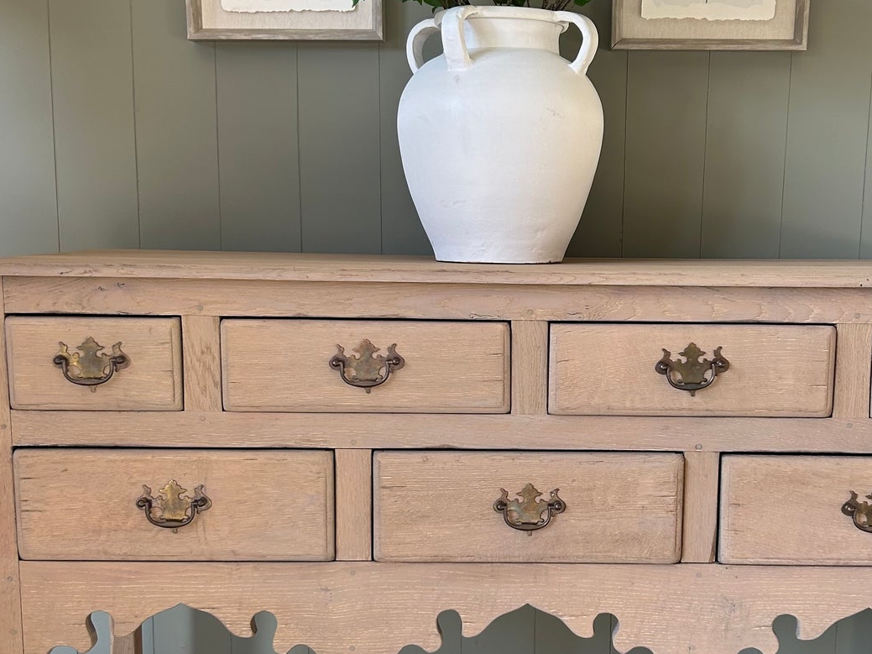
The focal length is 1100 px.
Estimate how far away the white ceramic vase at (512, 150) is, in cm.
157.0
